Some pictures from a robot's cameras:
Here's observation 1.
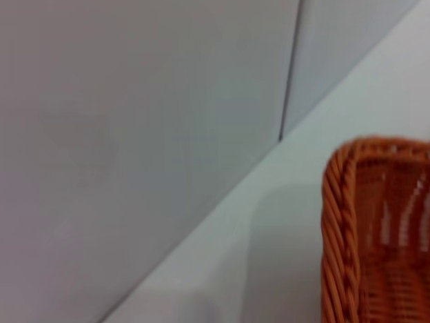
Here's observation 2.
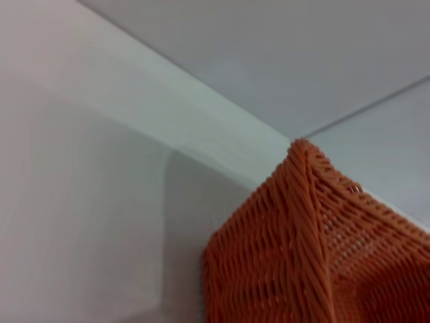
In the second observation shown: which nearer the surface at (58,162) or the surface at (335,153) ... The surface at (58,162).
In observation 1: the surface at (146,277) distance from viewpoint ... 29.8 centimetres.
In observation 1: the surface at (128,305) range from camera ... 28.4 centimetres.
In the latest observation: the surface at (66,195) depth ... 22.3 centimetres.
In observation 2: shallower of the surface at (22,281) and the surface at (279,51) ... The surface at (22,281).
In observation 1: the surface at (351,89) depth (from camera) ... 39.9 centimetres.
